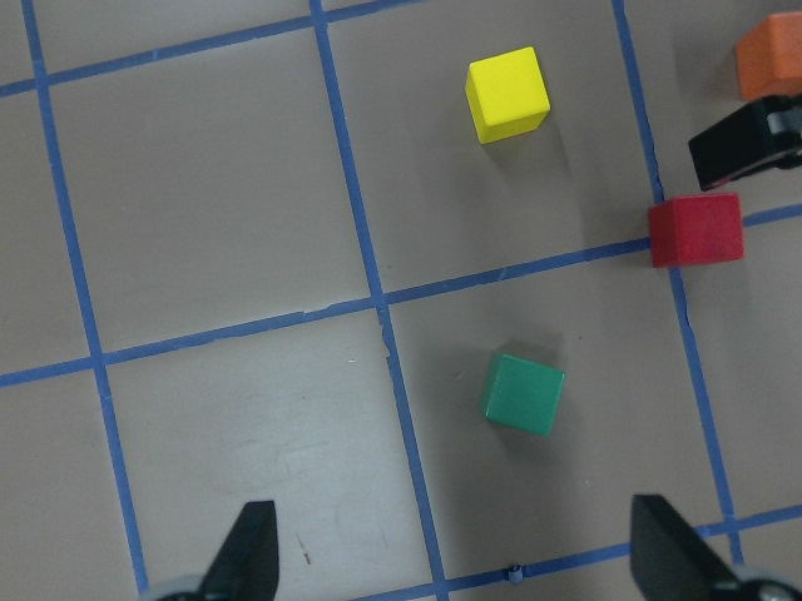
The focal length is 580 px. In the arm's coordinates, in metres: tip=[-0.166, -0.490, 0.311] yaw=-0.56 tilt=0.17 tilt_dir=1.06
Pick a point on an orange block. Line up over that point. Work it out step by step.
Orange block: at (770, 50)
Spot straight below the gripper: (427, 395)
Error right in the picture ~ 0.260 m
Error up in the picture ~ 0.256 m
Picture right, in the arm's axes = (cos(yaw), sin(yaw)) = (cos(-0.56), sin(-0.56)) = (0.847, -0.531)
Picture up, in the arm's axes = (-sin(yaw), cos(yaw)) = (0.531, 0.847)
Move = error right * picture right + error up * picture up = 0.260 * (0.847, -0.531) + 0.256 * (0.531, 0.847) = (0.356, 0.079) m
Goal = tip + move = (-0.166, -0.490) + (0.356, 0.079) = (0.190, -0.411) m
Length of the move = sqrt(0.356**2 + 0.079**2) = 0.365 m
Lined up already (within 0.02 m)? 0.365 >= 0.02, so no
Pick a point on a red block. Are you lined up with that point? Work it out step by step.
Red block: at (694, 231)
Spot straight below the gripper: (427, 395)
Error right in the picture ~ 0.196 m
Error up in the picture ~ 0.120 m
Picture right, in the arm's axes = (cos(yaw), sin(yaw)) = (cos(-0.56), sin(-0.56)) = (0.847, -0.531)
Picture up, in the arm's axes = (-sin(yaw), cos(yaw)) = (0.531, 0.847)
Move = error right * picture right + error up * picture up = 0.196 * (0.847, -0.531) + 0.120 * (0.531, 0.847) = (0.230, -0.002) m
Goal = tip + move = (-0.166, -0.490) + (0.230, -0.002) = (0.064, -0.492) m
Length of the move = sqrt(0.230**2 + (-0.002)**2) = 0.230 m
Lined up (within 0.02 m)? 0.230 >= 0.02, so no
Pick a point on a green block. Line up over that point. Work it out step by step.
Green block: at (521, 388)
Spot straight below the gripper: (427, 395)
Error right in the picture ~ 0.068 m
Error up in the picture ~ 0.008 m
Picture right, in the arm's axes = (cos(yaw), sin(yaw)) = (cos(-0.56), sin(-0.56)) = (0.847, -0.531)
Picture up, in the arm's axes = (-sin(yaw), cos(yaw)) = (0.531, 0.847)
Move = error right * picture right + error up * picture up = 0.068 * (0.847, -0.531) + 0.008 * (0.531, 0.847) = (0.062, -0.029) m
Goal = tip + move = (-0.166, -0.490) + (0.062, -0.029) = (-0.104, -0.519) m
Length of the move = sqrt(0.062**2 + (-0.029)**2) = 0.068 m
Lined up already (within 0.02 m)? 0.068 >= 0.02, so no
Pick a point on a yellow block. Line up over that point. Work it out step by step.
Yellow block: at (505, 88)
Spot straight below the gripper: (427, 395)
Error right in the picture ~ 0.061 m
Error up in the picture ~ 0.230 m
Picture right, in the arm's axes = (cos(yaw), sin(yaw)) = (cos(-0.56), sin(-0.56)) = (0.847, -0.531)
Picture up, in the arm's axes = (-sin(yaw), cos(yaw)) = (0.531, 0.847)
Move = error right * picture right + error up * picture up = 0.061 * (0.847, -0.531) + 0.230 * (0.531, 0.847) = (0.174, 0.162) m
Goal = tip + move = (-0.166, -0.490) + (0.174, 0.162) = (0.008, -0.328) m
Length of the move = sqrt(0.174**2 + 0.162**2) = 0.238 m
Lined up already (within 0.02 m)? 0.238 >= 0.02, so no
